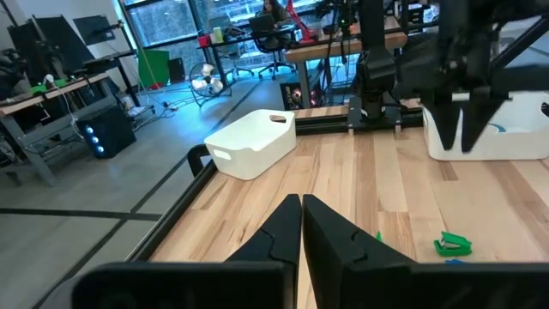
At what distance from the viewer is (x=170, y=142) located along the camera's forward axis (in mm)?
3256

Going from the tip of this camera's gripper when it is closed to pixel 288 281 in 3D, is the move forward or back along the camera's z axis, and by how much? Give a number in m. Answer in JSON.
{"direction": "back", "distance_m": 0.073}

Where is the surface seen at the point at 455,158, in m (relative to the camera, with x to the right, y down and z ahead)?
(0.330, 0.002, 0.509)

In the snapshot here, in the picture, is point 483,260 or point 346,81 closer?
point 483,260

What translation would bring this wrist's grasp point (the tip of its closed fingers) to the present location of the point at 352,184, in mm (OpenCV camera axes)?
(132, 33, 406)

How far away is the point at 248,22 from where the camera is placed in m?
4.313

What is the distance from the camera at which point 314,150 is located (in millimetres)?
657

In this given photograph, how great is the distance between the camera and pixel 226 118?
360.4 cm

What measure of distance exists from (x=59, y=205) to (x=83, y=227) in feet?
1.947

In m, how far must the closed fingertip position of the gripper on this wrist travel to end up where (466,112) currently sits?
0.330

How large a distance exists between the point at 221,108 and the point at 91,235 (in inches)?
95.44

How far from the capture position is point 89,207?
7.654 feet

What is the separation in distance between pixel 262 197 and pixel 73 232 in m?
2.181

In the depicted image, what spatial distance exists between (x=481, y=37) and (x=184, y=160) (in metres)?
2.717

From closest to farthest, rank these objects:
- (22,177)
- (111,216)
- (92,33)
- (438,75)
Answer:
(438,75)
(111,216)
(22,177)
(92,33)

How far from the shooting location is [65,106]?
3120mm

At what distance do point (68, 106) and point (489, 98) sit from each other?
387.5 centimetres

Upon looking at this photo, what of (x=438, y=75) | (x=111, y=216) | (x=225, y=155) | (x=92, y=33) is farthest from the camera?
(x=92, y=33)

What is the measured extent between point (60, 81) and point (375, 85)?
3760 millimetres

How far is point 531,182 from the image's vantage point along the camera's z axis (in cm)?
42.7

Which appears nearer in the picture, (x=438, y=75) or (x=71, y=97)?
(x=438, y=75)

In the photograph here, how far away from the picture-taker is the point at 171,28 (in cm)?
489.7

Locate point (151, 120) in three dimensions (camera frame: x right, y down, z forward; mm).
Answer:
(-1869, -546, 4143)

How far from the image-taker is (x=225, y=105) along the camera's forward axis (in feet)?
13.519

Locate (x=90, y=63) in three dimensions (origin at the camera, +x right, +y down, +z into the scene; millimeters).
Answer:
(-2320, -1163, 3434)

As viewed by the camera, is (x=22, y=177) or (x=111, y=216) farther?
(x=22, y=177)

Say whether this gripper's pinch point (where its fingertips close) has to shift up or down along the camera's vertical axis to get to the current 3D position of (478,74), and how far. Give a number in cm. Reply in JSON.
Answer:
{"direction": "up", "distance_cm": 11.4}
